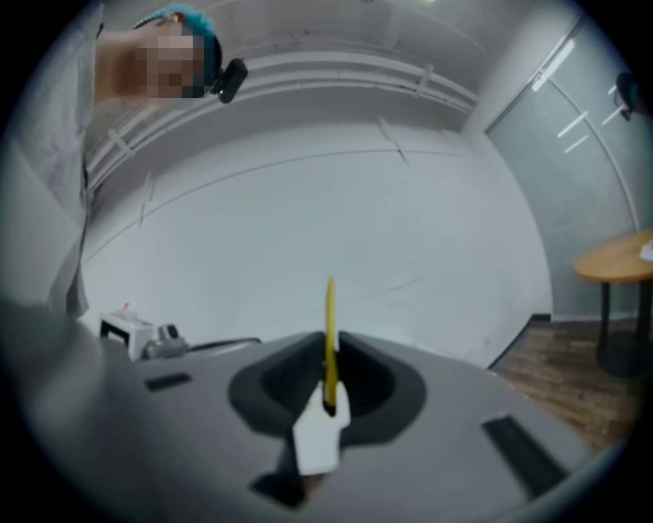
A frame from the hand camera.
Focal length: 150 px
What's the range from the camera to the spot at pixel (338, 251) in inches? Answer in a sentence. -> The distance from the camera to the spot at pixel (338, 251) is 35.3 inches.
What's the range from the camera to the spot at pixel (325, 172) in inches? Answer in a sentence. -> The distance from the camera to the spot at pixel (325, 172) is 39.6 inches.
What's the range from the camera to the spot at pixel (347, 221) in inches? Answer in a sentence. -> The distance from the camera to the spot at pixel (347, 221) is 37.0 inches.
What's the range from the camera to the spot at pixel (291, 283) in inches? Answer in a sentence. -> The distance from the camera to the spot at pixel (291, 283) is 33.2 inches.
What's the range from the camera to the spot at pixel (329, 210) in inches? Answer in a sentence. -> The distance from the camera to the spot at pixel (329, 210) is 37.2 inches.
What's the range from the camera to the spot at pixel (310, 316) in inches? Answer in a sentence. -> The distance from the camera to the spot at pixel (310, 316) is 32.1 inches.
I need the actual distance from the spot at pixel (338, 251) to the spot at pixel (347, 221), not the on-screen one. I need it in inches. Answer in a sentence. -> distance from the spot at pixel (338, 251) to the spot at pixel (347, 221) is roughly 8.2 inches
